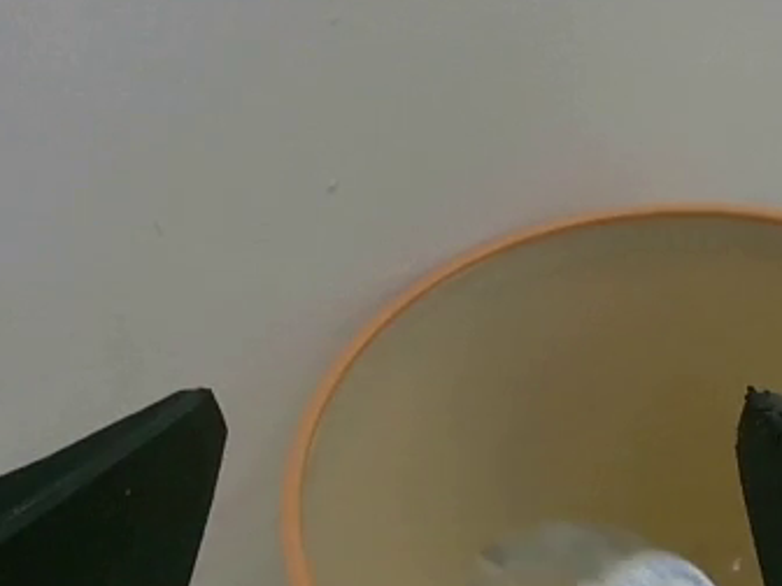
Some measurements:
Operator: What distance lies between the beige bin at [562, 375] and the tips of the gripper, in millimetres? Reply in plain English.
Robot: Distance is 235 mm.
